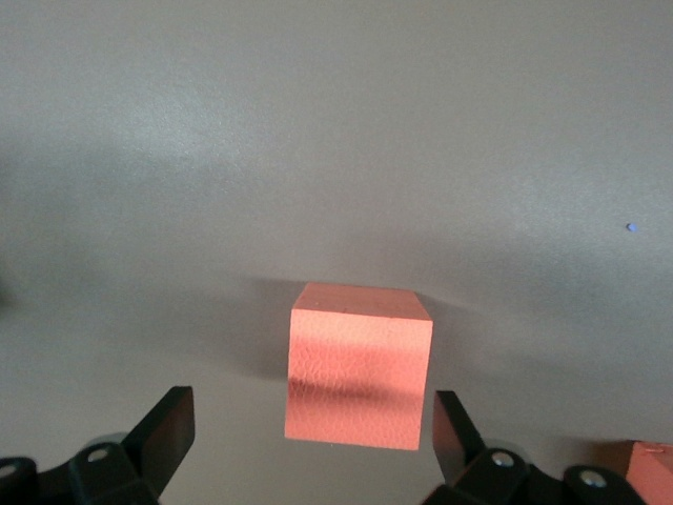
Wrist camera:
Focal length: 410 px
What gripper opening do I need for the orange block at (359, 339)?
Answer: ~5.9 cm
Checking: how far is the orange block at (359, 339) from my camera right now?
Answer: ~17.3 cm
